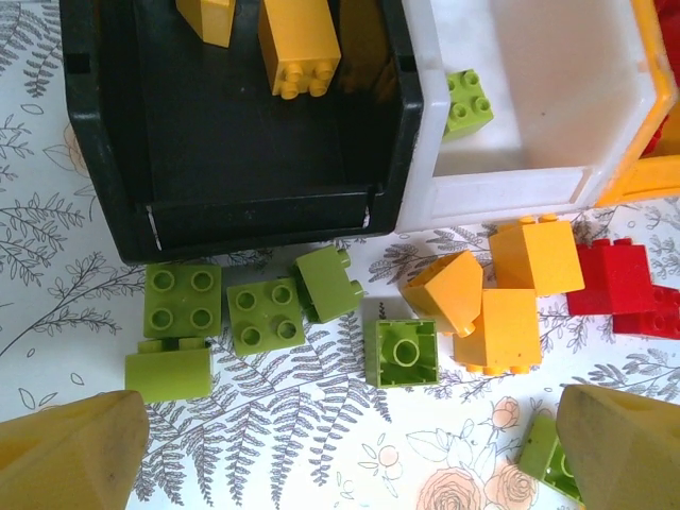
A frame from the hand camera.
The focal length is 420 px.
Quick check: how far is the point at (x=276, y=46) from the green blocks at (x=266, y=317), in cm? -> 12.7
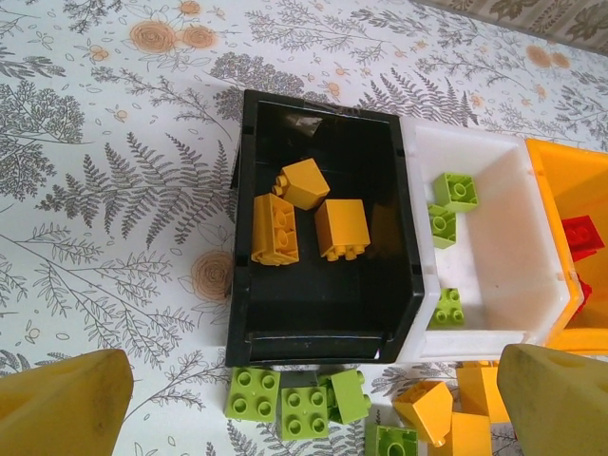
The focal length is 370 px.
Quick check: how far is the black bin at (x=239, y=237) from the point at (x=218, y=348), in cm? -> 9.6
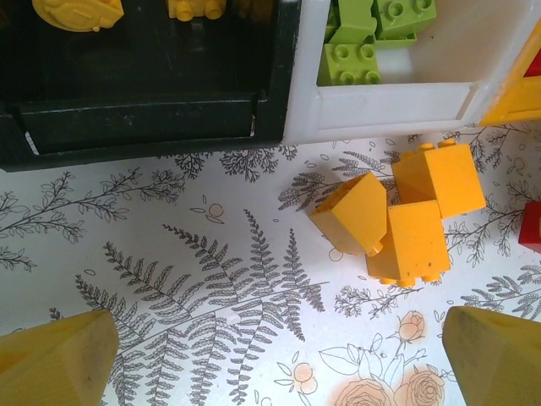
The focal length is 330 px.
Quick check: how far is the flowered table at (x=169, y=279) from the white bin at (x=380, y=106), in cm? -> 13.7
